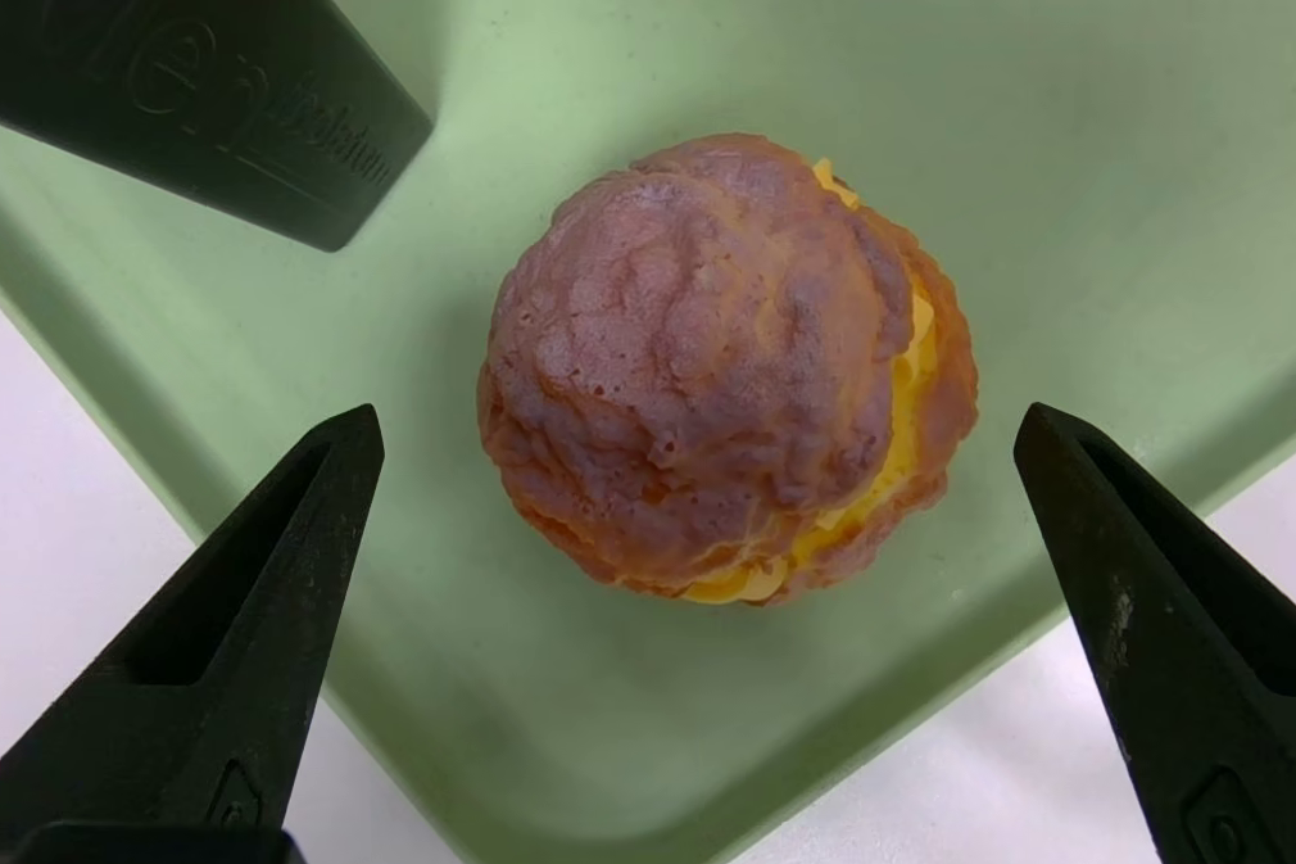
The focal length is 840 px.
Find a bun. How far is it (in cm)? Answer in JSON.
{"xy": [714, 372], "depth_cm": 10.4}
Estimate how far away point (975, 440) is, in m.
0.16
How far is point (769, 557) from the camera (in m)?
0.12
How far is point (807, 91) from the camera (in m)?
0.15
